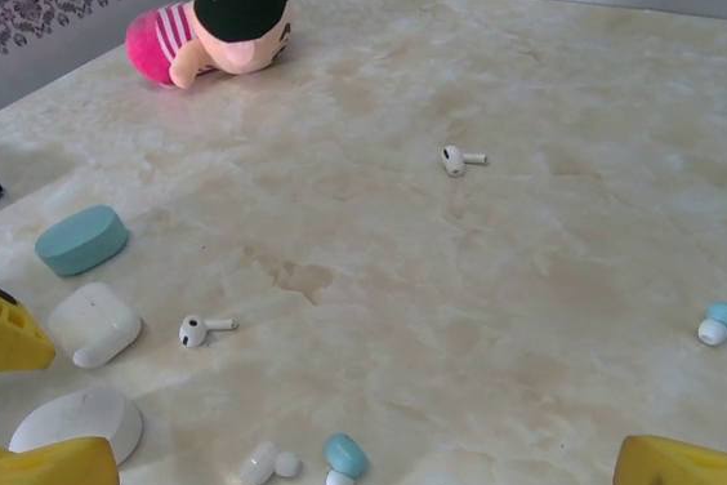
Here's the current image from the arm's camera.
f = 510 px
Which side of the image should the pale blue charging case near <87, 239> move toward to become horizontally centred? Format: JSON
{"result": "right"}
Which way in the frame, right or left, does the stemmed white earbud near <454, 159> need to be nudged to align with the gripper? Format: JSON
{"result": "left"}
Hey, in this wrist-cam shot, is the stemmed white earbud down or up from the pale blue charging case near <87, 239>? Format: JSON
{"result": "up"}
